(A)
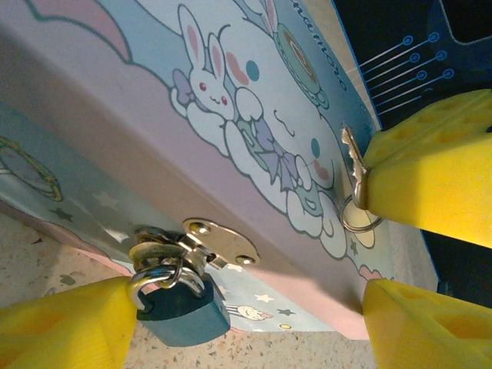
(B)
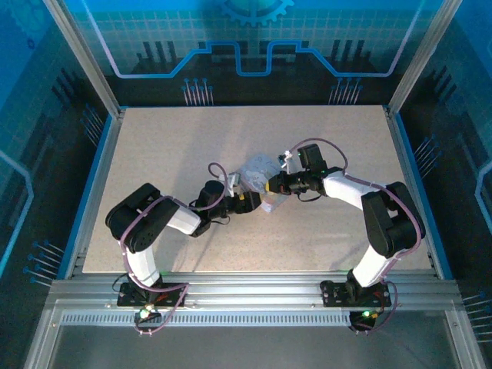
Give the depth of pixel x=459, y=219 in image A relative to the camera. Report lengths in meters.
0.087 metres from the camera.

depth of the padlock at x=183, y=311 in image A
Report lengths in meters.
Looks like 0.083 metres.

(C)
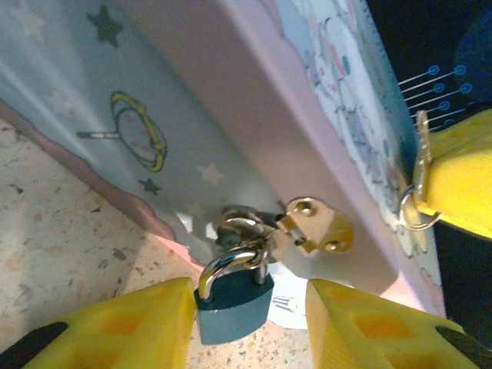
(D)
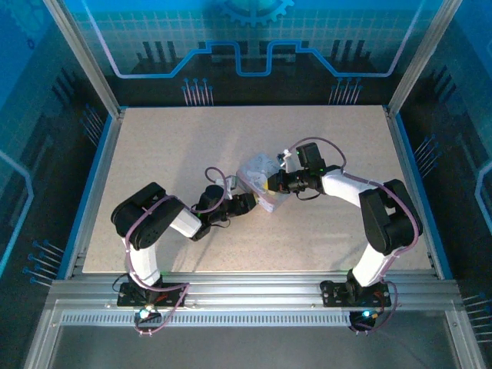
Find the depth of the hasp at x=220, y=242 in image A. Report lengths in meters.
Close to 0.069 metres.

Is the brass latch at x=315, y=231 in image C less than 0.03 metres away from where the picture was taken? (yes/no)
No.

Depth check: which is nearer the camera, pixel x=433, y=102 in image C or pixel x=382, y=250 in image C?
Pixel x=382, y=250 in image C sits closer.

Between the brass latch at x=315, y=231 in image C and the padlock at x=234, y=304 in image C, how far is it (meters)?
It's about 0.032 metres.

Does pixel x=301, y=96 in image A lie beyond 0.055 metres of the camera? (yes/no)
Yes.

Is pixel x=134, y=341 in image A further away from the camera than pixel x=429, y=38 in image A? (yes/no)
No.

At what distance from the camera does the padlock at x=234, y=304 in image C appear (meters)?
I'd say 0.082 metres.

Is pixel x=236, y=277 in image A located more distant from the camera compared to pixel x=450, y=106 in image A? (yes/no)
No.

